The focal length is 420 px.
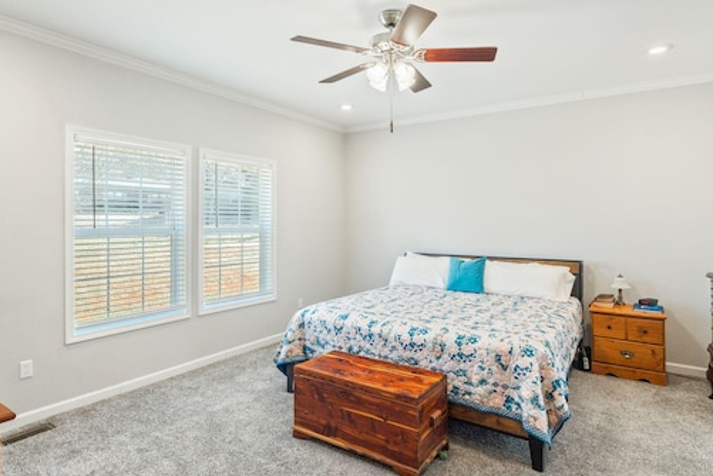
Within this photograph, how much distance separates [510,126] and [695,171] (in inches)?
67.8

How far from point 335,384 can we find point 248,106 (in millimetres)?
3102

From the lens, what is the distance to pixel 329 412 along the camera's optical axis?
2578 mm

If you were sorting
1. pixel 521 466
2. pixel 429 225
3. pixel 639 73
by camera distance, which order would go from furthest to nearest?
pixel 429 225 → pixel 639 73 → pixel 521 466

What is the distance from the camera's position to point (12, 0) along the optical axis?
2.54 meters

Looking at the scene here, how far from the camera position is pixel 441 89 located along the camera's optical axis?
405 cm

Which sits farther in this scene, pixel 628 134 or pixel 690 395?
pixel 628 134

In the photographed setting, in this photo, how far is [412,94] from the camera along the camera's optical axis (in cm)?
423

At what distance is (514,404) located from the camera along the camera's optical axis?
2391 millimetres

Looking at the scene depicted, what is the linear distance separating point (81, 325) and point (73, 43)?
6.80ft

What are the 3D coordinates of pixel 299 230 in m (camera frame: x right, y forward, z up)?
(-0.68, 5.12, 0.10)

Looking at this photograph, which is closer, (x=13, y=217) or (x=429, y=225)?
(x=13, y=217)

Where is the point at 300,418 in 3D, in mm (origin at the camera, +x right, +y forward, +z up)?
(-344, 2714, -1131)

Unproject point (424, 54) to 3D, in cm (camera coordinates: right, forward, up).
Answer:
(41, 249, 110)

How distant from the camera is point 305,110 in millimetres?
4876

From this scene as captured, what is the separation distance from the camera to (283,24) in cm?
277

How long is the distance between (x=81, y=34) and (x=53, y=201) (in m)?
1.19

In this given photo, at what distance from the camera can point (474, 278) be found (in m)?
4.24

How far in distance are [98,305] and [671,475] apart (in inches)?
155

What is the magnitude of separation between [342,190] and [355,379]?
3.61m

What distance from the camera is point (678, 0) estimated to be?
235cm

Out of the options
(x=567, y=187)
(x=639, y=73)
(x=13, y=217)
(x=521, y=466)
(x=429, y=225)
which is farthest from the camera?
(x=429, y=225)

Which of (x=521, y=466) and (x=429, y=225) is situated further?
(x=429, y=225)
